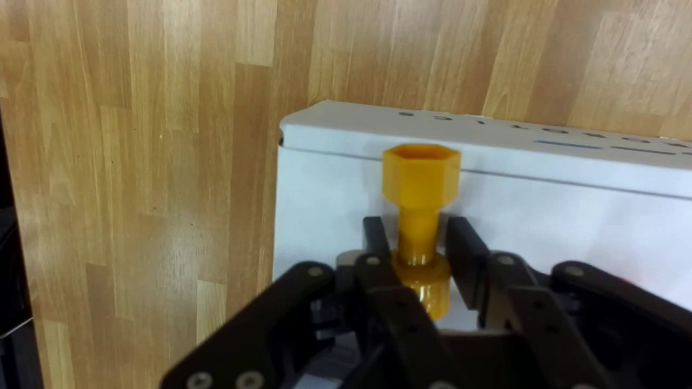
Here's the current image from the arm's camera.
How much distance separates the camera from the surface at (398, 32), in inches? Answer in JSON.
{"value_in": 10.2}
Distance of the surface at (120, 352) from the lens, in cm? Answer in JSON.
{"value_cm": 38.9}
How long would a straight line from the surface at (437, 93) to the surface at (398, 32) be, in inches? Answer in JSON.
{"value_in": 1.9}
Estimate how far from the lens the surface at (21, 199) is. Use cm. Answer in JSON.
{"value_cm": 34.7}
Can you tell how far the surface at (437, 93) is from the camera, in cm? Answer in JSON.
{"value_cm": 26.6}
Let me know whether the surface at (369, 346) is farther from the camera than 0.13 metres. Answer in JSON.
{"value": false}
